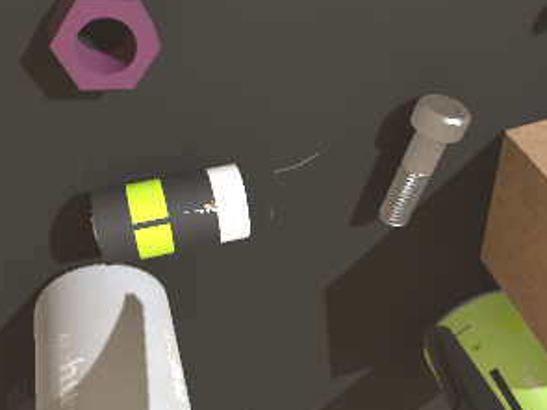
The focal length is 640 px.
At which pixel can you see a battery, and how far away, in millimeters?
(169, 214), 204 millimeters

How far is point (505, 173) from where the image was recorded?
0.261 m

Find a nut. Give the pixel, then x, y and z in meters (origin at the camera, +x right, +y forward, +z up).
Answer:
[110, 62], at (-0.047, 0.181, 0.040)

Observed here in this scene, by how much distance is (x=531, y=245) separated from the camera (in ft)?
0.839

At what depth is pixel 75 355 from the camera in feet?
0.673

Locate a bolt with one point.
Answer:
(423,153)

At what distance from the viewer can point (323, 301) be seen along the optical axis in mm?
295
